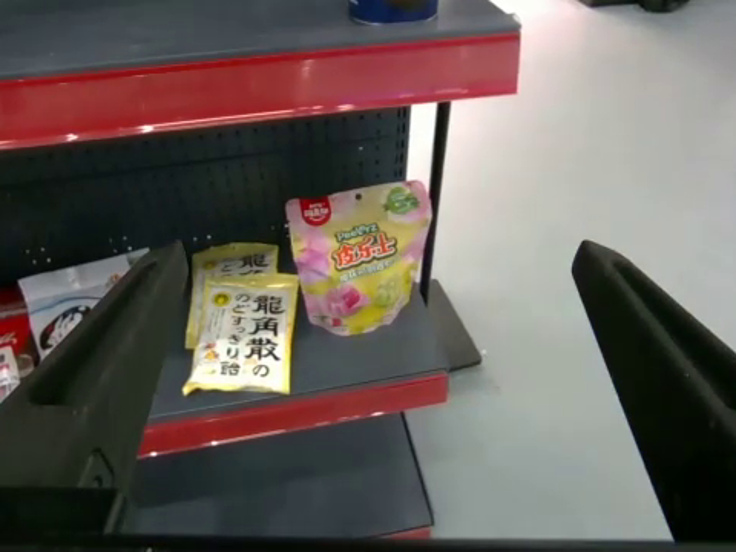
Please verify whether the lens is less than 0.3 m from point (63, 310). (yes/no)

no

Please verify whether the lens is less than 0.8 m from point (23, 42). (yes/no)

yes

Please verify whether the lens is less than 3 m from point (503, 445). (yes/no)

yes

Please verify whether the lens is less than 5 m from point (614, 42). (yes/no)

yes

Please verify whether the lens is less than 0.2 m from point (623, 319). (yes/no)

yes

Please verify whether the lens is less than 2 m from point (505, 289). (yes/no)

yes

